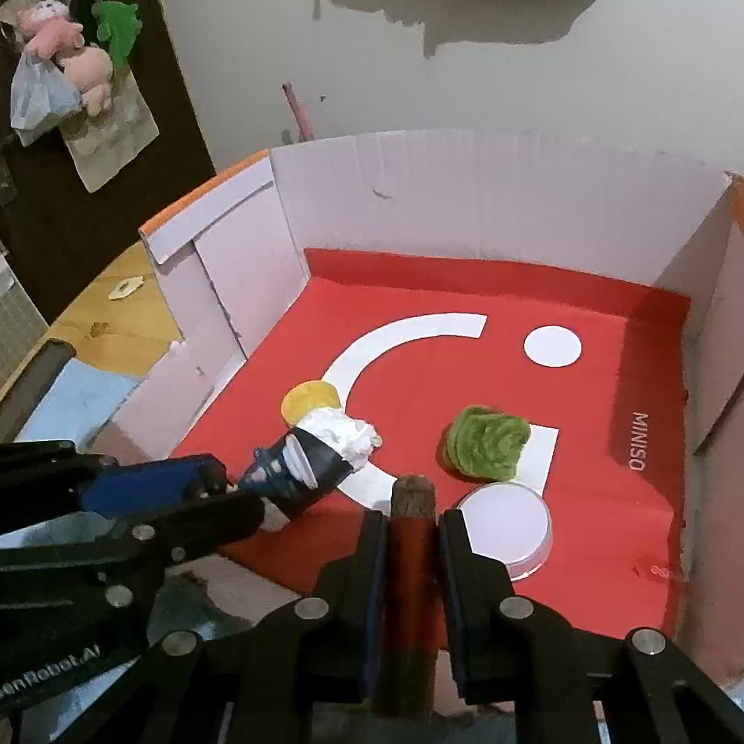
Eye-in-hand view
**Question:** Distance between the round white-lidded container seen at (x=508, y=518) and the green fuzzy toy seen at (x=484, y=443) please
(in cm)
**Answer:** 3.3 centimeters.

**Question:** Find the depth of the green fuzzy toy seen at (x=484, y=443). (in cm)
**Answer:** 17.3 centimeters.

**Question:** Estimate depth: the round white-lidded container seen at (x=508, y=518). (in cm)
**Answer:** 15.7 centimeters.

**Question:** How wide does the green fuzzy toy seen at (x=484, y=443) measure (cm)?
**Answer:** 3.2 centimeters.

